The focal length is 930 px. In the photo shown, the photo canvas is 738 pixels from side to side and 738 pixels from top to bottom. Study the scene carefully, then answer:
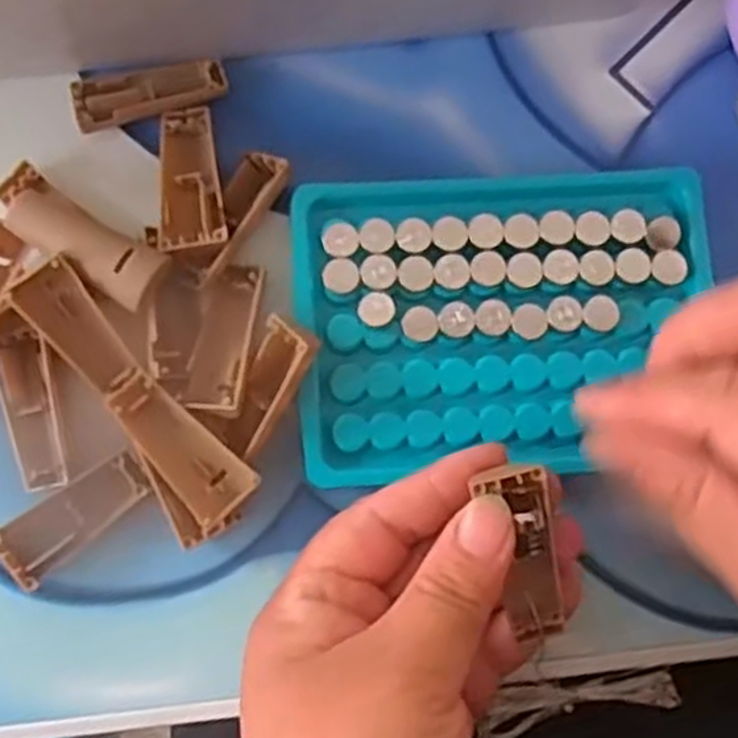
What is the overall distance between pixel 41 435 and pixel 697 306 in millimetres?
196

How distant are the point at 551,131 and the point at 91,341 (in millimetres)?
170

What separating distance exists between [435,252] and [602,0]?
0.369ft

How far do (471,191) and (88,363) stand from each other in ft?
0.45

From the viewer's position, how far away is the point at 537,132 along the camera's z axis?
31.9cm

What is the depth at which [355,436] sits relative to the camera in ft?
0.95

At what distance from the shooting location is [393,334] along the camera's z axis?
0.962 ft

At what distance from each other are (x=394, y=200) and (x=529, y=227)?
0.04 m

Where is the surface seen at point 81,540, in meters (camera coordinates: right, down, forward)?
(-0.089, 0.053, 0.283)

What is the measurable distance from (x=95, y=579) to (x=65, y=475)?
34 mm

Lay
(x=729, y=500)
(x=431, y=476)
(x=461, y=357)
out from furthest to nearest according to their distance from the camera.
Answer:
(x=461, y=357) → (x=431, y=476) → (x=729, y=500)

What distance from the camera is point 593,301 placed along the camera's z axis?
0.961 feet

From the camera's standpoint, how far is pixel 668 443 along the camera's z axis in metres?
0.23

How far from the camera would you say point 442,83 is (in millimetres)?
318

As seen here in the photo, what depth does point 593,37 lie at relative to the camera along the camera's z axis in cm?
32.1

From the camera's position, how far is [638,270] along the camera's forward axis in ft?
0.97

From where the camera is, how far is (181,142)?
30.1 cm

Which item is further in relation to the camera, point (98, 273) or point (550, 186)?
point (550, 186)

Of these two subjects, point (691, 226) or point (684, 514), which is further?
point (691, 226)

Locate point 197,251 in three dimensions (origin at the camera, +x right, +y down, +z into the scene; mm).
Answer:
(-54, -37, 288)

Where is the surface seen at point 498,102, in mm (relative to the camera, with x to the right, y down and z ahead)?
(45, -92, 319)

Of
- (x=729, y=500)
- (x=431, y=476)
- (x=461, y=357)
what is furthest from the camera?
(x=461, y=357)

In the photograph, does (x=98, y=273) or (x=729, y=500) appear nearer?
(x=729, y=500)
